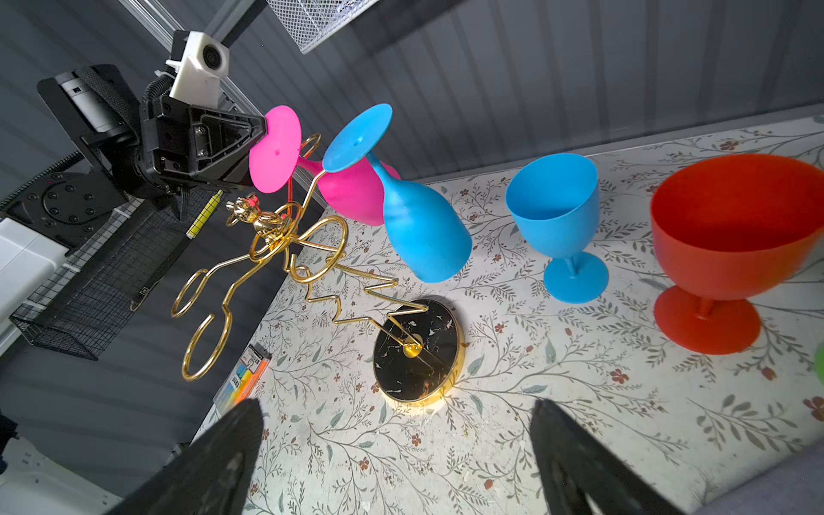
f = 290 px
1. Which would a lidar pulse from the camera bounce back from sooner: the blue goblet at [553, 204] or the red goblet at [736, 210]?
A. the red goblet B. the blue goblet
A.
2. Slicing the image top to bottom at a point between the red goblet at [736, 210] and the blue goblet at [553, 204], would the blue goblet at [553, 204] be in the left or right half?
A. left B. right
A.
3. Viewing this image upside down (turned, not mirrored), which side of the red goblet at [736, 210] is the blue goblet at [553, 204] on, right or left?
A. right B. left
A.
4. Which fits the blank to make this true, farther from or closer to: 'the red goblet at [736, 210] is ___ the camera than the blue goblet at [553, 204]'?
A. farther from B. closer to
B.
